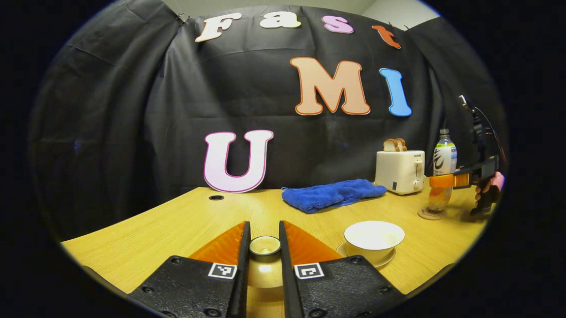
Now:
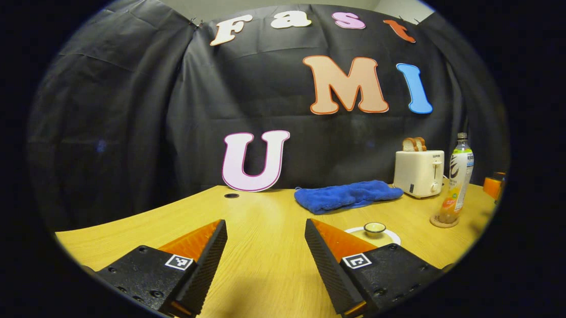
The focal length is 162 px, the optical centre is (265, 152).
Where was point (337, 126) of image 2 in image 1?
[321, 127]
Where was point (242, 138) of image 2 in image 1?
[224, 137]
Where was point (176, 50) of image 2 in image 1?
[159, 45]
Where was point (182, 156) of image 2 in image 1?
[161, 156]
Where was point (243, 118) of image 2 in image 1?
[225, 117]
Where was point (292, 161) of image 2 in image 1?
[275, 161]
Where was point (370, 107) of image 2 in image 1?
[353, 109]
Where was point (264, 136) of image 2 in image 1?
[246, 136]
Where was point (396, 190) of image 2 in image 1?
[380, 188]
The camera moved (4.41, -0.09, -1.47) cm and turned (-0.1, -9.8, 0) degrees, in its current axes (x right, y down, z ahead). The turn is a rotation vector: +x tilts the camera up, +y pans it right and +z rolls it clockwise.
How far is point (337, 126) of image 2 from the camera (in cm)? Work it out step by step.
In image 1: (321, 127)
Lens distortion: too large to triangulate
Depth ≈ 61.8 cm
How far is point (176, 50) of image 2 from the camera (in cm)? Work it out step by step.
In image 1: (159, 45)
Lens distortion: too large to triangulate
Depth ≈ 59.6 cm
